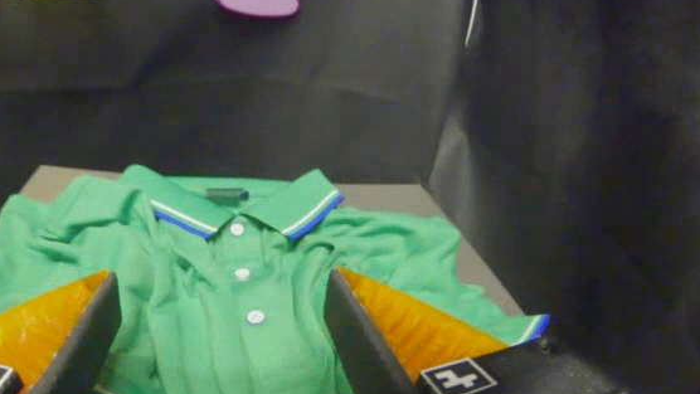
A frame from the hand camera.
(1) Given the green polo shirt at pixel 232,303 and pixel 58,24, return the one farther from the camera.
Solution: It would be pixel 58,24.
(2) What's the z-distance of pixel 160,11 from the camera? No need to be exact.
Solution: Close to 50 cm.
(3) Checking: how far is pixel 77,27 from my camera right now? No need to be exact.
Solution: Around 46 cm.
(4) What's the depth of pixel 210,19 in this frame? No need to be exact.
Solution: Approximately 54 cm.
